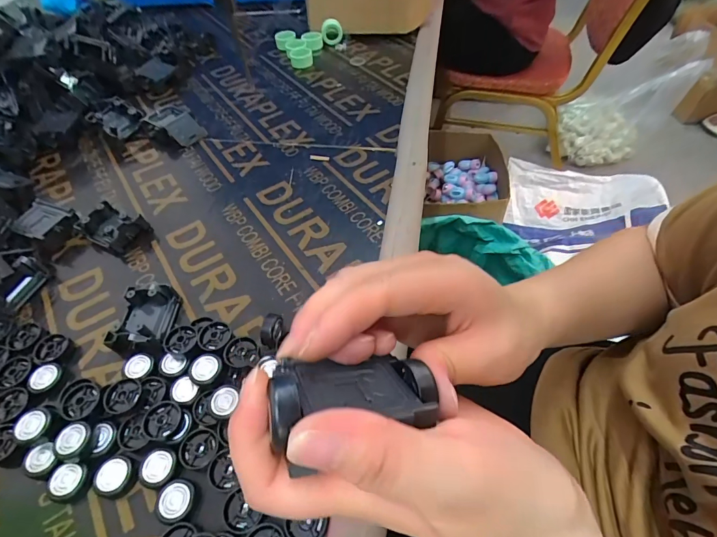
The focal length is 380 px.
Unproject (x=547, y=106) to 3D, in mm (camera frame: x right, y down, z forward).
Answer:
(566, -482, 1137)

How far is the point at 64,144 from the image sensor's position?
476mm

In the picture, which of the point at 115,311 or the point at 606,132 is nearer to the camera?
the point at 115,311

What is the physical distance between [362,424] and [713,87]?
2.05m

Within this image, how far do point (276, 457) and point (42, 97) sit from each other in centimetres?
58.7

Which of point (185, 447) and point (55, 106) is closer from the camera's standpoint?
point (185, 447)

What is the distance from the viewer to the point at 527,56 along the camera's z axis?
1094mm

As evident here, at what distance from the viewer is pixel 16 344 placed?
0.30 metres

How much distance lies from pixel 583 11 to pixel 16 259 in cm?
159.4

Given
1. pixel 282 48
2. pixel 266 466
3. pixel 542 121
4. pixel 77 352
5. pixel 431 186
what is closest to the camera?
pixel 266 466

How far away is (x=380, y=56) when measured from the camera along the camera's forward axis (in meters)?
0.58

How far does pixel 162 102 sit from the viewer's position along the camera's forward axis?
1.792 ft

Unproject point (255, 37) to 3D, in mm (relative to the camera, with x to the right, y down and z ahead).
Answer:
(-175, -390, 654)

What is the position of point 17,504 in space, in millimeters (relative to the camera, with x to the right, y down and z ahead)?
(-216, 150, 243)

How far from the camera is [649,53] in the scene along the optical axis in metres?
1.50

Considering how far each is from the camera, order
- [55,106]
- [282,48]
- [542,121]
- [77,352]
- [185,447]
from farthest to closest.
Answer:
[542,121] > [282,48] > [55,106] > [77,352] > [185,447]

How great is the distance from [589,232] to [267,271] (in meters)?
1.15

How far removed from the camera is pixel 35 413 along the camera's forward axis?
0.26 metres

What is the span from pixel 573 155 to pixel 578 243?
0.60 metres

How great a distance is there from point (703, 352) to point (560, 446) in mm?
121

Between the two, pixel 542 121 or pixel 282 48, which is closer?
pixel 282 48

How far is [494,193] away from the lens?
1.12 meters

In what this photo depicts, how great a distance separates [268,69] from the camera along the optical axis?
1.881 ft
